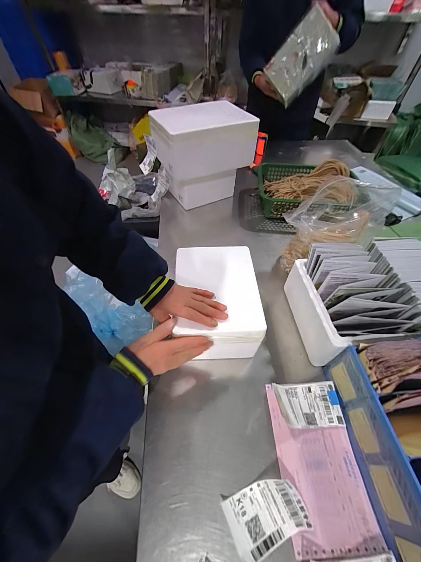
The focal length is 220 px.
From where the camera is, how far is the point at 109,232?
0.35 meters

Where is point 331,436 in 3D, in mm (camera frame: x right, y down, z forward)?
(230, 295, 425)

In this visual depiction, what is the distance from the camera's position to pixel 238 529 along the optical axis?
34.1 centimetres

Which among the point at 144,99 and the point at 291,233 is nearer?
the point at 291,233

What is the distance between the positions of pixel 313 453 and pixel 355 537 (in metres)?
0.11

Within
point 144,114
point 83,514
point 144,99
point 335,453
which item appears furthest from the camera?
point 144,114

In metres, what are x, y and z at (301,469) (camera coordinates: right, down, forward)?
(0.160, 0.332, 0.393)

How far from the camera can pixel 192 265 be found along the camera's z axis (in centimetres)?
49.9

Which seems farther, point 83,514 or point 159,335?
point 83,514

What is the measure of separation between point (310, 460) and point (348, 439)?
8.6 centimetres

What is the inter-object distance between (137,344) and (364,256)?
490 millimetres

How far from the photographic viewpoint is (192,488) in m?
0.38

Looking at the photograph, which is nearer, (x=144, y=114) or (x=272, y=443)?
(x=272, y=443)

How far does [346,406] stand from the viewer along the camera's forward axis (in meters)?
0.42

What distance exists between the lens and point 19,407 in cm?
18.9

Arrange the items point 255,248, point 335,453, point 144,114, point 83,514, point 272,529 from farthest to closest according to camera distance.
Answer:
point 144,114 → point 83,514 → point 255,248 → point 335,453 → point 272,529

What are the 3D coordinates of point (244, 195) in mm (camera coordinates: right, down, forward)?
(145, -366, 963)

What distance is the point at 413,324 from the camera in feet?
1.30

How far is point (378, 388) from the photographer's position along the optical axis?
1.159 ft

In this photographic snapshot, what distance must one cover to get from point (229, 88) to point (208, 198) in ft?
6.85

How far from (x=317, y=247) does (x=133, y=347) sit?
1.422 feet

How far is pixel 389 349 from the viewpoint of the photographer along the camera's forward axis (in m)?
0.38

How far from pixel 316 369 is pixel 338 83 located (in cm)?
265.4
